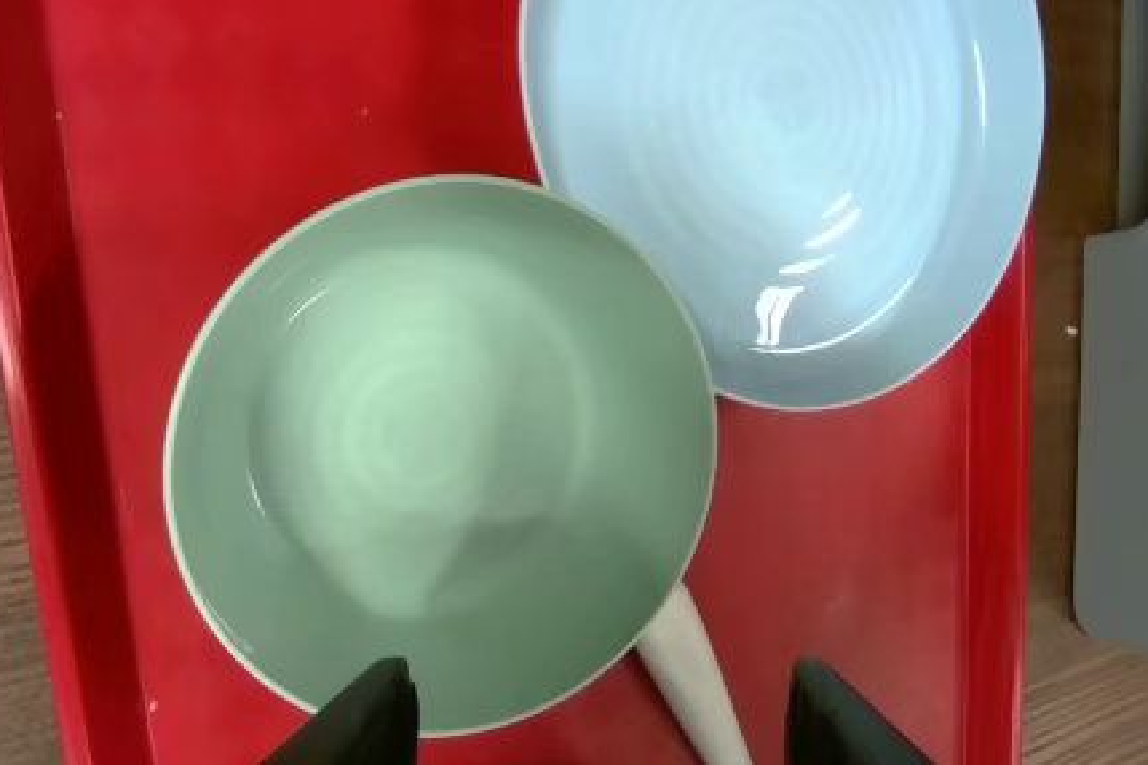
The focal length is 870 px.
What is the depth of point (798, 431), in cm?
27.9
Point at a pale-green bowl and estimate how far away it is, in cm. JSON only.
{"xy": [442, 448], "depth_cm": 22.6}
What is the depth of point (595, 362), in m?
0.23
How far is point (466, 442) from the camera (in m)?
0.23
